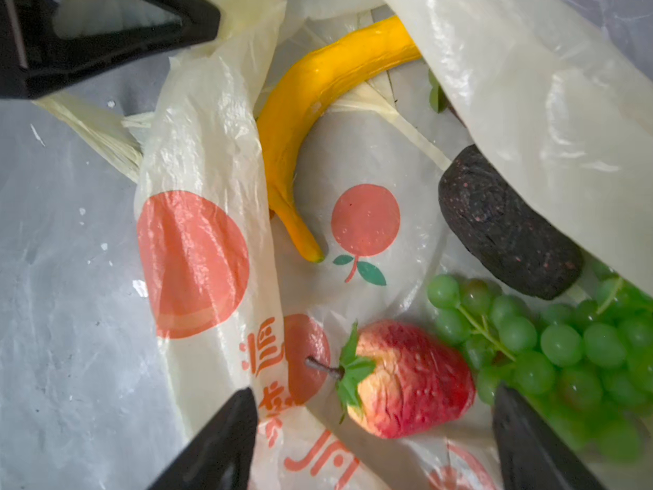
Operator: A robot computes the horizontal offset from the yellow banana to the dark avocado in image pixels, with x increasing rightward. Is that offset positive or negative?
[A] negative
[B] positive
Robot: B
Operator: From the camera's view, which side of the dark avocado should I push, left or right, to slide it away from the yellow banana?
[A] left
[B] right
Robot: A
